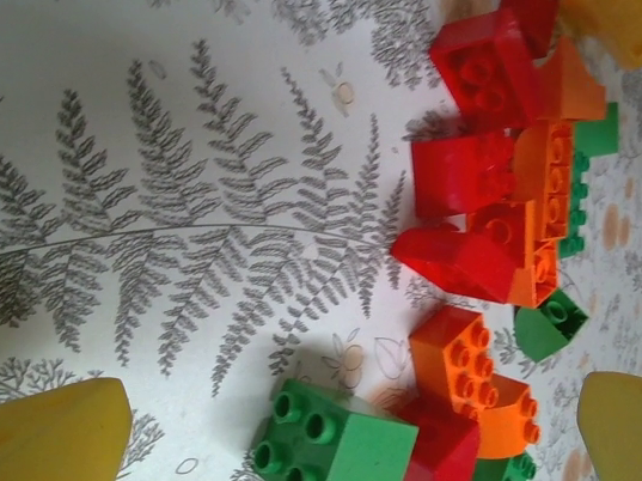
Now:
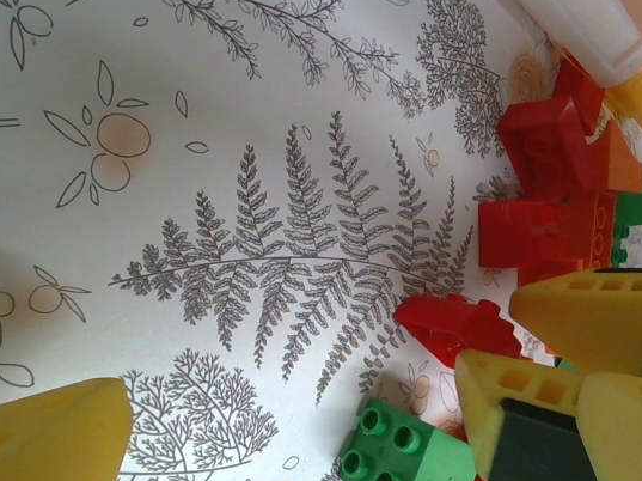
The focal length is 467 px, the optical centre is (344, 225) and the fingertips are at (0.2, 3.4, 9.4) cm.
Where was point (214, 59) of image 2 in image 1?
out of view
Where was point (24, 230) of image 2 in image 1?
out of view
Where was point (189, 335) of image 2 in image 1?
[11, 341]
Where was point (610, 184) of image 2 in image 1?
[564, 112]
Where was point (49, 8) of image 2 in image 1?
out of view
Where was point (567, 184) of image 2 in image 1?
[513, 115]
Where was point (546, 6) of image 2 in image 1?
out of view
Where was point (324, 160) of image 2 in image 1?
[189, 105]
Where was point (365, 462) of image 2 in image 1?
[277, 455]
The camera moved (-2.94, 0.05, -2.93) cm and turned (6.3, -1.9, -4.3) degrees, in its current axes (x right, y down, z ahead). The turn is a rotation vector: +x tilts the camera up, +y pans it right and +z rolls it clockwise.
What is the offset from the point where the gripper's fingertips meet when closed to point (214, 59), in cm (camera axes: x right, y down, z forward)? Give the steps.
Match in image 1: out of view, so can't triangulate
Depth ≈ 13.3 cm
Right of the camera = (x − centre x) × depth ÷ focal length = (214 − 344) × 13.3 ÷ 467 = -3.7 cm
Down from the camera = (y − centre y) × depth ÷ focal length = (59 − 225) × 13.3 ÷ 467 = -4.7 cm
Offset = (right, down, depth) − fingertips = (-3.7, -4.7, 13.3) − (0.2, 3.4, 9.4) = (-3.9, -8.1, 3.9) cm
Between the fingers? no
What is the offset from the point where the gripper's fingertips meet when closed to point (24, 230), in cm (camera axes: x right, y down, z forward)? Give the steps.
Match in image 1: out of view, so can't triangulate
Depth ≈ 10.4 cm
Right of the camera = (x − centre x) × depth ÷ focal length = (24 − 344) × 10.4 ÷ 467 = -7.1 cm
Down from the camera = (y − centre y) × depth ÷ focal length = (230 − 225) × 10.4 ÷ 467 = 0.1 cm
Offset = (right, down, depth) − fingertips = (-7.1, 0.1, 10.4) − (0.2, 3.4, 9.4) = (-7.3, -3.3, 1.0) cm
Between the fingers? no
